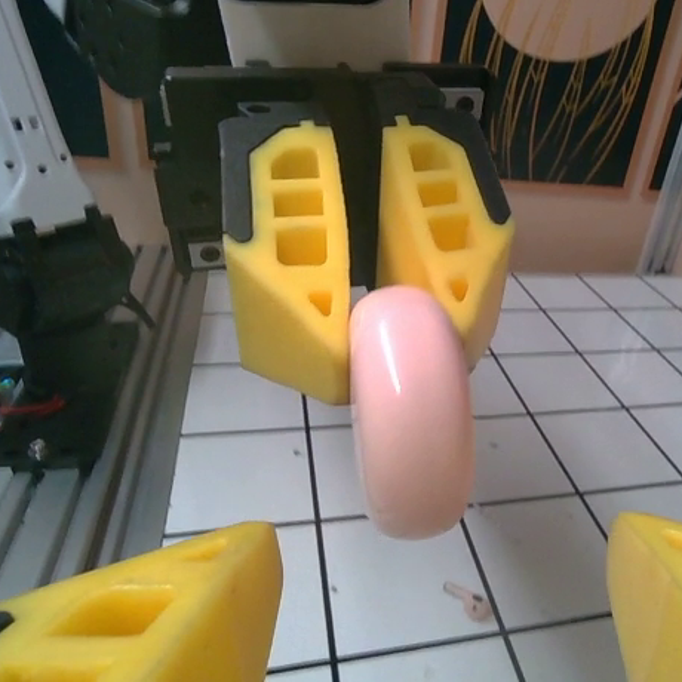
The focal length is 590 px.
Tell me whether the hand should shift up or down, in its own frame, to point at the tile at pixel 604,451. Down.
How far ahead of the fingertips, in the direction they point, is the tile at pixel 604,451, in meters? ~0.34 m.
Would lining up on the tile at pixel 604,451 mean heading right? Yes.
